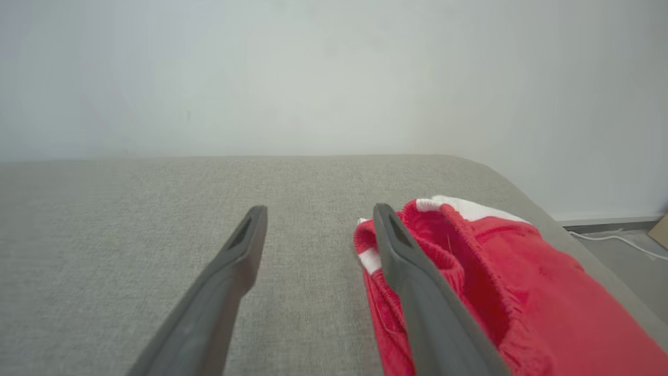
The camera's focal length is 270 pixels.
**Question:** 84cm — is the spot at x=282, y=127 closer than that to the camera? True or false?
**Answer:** True

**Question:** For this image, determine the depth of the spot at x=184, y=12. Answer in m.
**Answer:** The spot at x=184, y=12 sits about 0.344m away.

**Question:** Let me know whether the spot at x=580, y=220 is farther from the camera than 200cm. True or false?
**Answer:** False

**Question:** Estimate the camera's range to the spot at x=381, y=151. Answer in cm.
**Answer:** Roughly 51.1cm.

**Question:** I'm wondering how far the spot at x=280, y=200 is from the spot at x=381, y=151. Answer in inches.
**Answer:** About 12.4in, straight-line.

